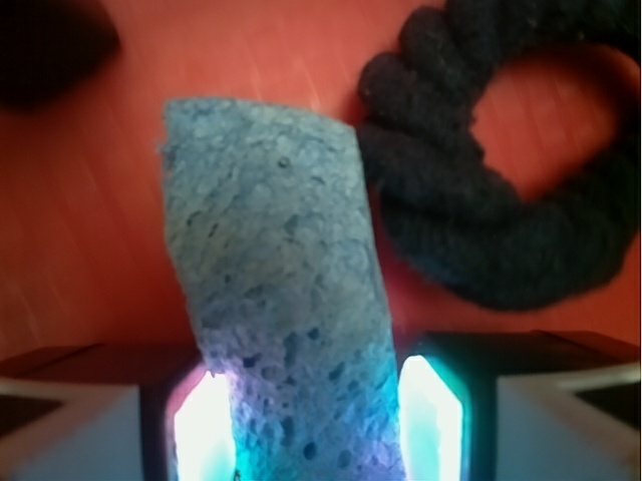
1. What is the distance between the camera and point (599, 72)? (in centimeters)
6.3
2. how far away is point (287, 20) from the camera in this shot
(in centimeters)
5.8
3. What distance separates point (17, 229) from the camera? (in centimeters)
6.2
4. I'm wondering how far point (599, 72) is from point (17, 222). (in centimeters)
12.5
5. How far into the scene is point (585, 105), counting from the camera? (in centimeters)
6.3
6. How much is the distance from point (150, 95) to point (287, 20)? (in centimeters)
2.9
